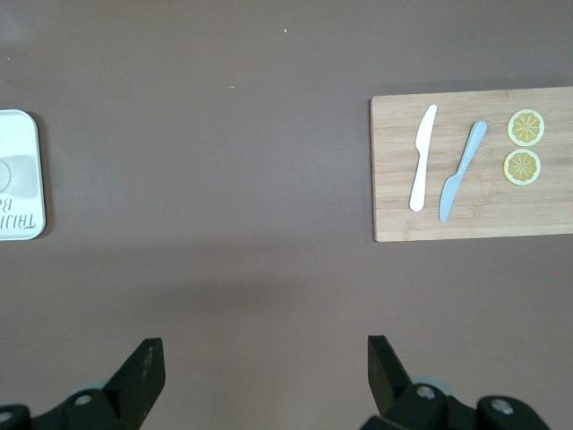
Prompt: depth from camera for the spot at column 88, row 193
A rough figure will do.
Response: 0.59 m

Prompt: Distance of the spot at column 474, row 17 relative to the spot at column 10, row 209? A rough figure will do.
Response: 0.84 m

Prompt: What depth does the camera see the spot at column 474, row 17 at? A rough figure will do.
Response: 0.56 m

